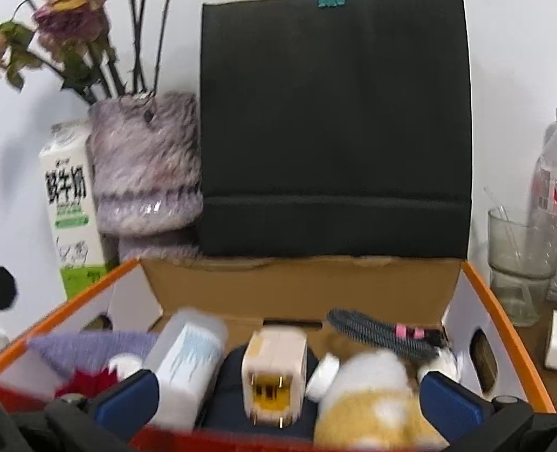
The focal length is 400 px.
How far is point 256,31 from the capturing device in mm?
356

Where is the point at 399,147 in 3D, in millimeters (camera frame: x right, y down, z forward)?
(105, -71, 340)

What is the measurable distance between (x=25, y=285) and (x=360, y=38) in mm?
696

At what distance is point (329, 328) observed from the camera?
37.9cm

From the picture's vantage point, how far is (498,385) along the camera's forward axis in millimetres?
204

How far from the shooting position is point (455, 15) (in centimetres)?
28.9

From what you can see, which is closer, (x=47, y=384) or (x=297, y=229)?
(x=47, y=384)

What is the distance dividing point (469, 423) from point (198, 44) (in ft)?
1.623

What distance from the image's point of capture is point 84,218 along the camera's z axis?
45.4cm

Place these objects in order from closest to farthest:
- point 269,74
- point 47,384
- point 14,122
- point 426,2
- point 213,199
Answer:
point 47,384 → point 426,2 → point 269,74 → point 213,199 → point 14,122

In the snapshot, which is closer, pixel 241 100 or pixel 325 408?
pixel 325 408

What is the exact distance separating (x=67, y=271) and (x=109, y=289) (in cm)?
17.0

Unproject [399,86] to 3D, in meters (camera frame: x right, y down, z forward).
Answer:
(0.105, -0.125, 0.328)

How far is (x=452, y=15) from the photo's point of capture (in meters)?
0.291

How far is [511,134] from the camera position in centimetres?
41.2

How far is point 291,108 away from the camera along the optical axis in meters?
0.362

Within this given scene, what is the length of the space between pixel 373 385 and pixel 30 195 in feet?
2.075

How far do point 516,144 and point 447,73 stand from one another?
177mm

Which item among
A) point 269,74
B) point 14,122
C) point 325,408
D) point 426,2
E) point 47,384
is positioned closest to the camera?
point 325,408

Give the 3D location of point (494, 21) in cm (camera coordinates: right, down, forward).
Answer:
(24.8, -25.1, 38.0)

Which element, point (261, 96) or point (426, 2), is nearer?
point (426, 2)

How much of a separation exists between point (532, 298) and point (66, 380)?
1.376ft

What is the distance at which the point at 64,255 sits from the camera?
46.6 cm
